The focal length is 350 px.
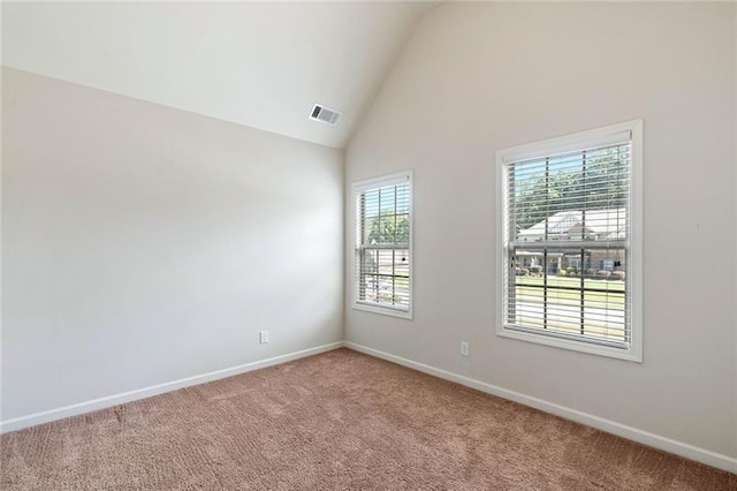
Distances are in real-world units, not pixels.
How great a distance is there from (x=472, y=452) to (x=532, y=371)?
93 cm

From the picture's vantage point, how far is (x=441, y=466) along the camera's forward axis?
2062 millimetres

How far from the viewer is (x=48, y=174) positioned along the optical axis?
2.56 metres

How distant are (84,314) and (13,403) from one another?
2.24ft

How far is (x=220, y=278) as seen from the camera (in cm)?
341

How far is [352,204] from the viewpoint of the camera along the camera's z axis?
437 centimetres

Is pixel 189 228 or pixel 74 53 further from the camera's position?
pixel 189 228

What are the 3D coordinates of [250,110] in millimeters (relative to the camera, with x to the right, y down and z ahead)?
(-1150, -1319, 3449)

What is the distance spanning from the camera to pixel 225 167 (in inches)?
135

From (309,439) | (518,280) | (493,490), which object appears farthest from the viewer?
(518,280)

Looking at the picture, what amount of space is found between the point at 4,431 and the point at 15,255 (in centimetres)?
119

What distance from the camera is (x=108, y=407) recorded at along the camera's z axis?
2785 mm

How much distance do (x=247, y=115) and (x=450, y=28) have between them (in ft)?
6.92

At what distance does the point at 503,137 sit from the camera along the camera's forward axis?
9.63 feet

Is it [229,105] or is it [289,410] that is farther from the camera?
[229,105]

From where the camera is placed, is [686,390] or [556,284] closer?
[686,390]

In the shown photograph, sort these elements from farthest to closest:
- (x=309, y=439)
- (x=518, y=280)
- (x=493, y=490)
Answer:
(x=518, y=280) > (x=309, y=439) > (x=493, y=490)

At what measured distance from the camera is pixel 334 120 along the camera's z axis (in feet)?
13.0

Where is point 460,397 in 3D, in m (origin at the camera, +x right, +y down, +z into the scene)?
(0.77, 1.27, 2.97)

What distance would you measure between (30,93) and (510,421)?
4133mm

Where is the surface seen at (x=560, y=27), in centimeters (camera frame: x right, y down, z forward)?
(141, -161, 261)

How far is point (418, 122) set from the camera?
3.59 m

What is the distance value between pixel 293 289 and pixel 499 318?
2179mm
